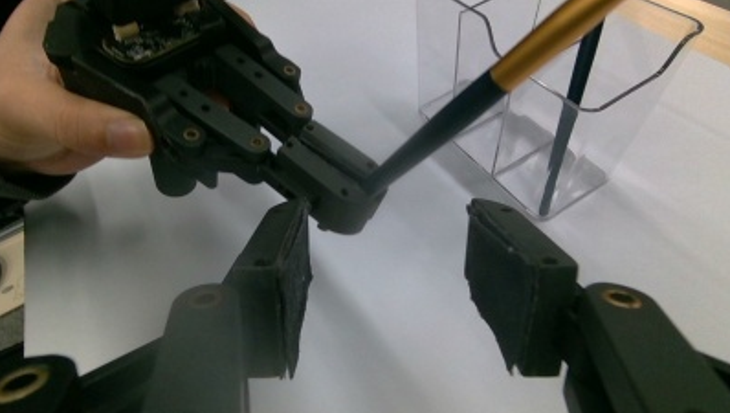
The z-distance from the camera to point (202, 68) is 16.0 centimeters.
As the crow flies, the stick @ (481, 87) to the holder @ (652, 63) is 15.5 centimeters.
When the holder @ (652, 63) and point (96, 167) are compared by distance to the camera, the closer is the holder @ (652, 63).
